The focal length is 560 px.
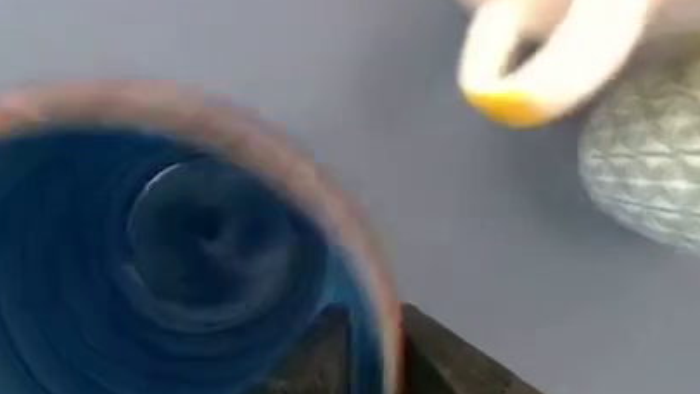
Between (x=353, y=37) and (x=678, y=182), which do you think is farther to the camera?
(x=353, y=37)

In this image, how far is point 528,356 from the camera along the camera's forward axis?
216 mm

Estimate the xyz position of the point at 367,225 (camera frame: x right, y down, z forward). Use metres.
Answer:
(0.006, 0.010, 0.197)

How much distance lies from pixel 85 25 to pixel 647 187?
183 mm

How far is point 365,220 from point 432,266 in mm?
31

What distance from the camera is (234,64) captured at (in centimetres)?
18.4

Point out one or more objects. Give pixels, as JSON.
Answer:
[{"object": "blue mug", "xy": [99, 287]}]

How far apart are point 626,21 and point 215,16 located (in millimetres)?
119

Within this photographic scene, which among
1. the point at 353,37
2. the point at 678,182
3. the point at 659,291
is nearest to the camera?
the point at 678,182

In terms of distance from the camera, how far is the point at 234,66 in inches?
7.23

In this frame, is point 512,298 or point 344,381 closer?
point 344,381

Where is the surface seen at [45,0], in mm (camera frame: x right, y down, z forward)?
(-93, -60, 168)

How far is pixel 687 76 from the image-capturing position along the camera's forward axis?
172 mm

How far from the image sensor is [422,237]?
203 millimetres

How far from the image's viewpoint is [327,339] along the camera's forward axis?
0.09 m

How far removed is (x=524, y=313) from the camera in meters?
0.21

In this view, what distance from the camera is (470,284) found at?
20.8cm

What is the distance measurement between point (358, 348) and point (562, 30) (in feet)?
0.28
